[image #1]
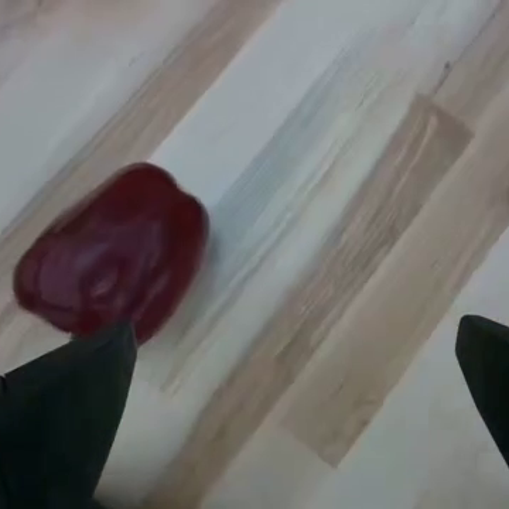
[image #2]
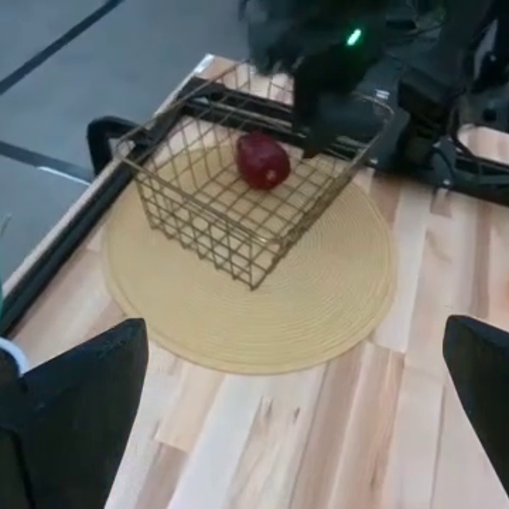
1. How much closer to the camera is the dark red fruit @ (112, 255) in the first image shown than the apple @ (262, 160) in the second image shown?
42cm
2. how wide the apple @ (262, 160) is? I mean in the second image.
7cm
